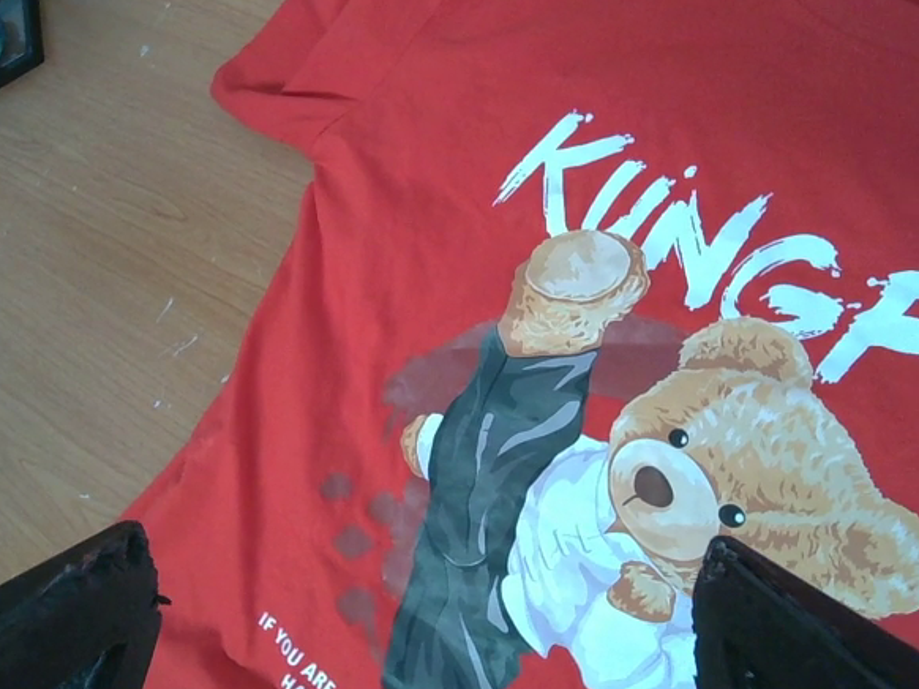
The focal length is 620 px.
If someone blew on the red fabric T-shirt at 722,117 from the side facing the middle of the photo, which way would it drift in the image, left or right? right
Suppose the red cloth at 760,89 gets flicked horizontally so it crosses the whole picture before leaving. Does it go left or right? left
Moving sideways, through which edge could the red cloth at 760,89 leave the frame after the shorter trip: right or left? right
